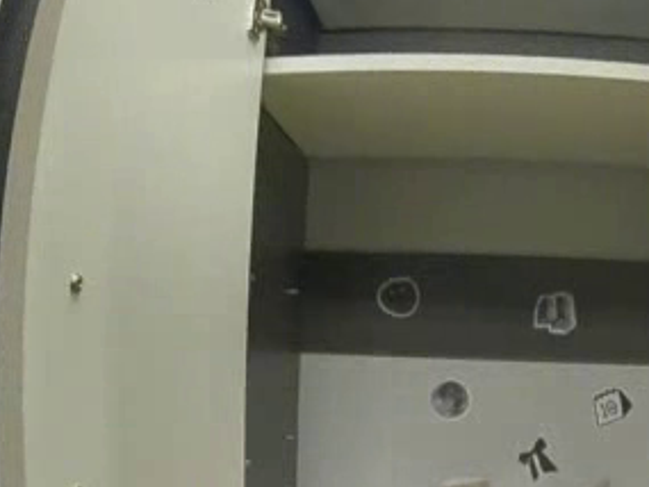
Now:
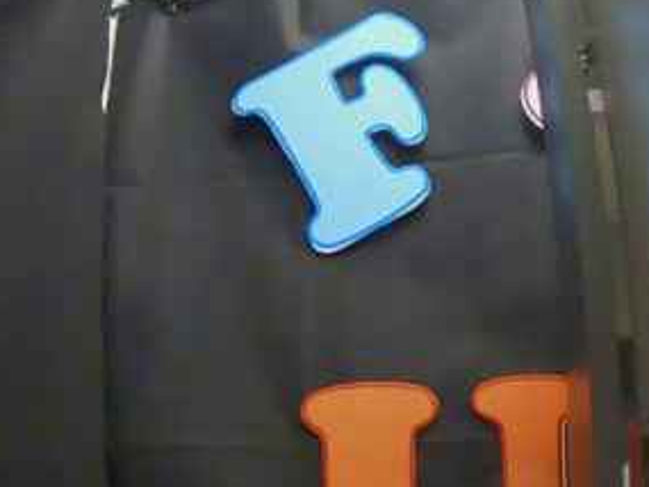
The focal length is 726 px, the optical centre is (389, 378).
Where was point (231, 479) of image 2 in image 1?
hidden
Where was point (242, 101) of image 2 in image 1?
hidden
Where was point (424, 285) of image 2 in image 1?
hidden
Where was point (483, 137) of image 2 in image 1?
hidden
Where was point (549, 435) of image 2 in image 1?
hidden
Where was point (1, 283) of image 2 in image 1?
out of view
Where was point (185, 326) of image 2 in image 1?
hidden
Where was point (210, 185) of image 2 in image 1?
hidden
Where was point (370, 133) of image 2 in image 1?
hidden
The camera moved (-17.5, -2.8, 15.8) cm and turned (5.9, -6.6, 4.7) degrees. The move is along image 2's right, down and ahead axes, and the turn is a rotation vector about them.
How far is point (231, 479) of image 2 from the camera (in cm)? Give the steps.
In image 1: hidden, so can't triangulate
Depth by eye: about 80.4 cm
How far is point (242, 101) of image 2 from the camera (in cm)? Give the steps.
In image 1: hidden, so can't triangulate
Depth by eye: about 85.5 cm
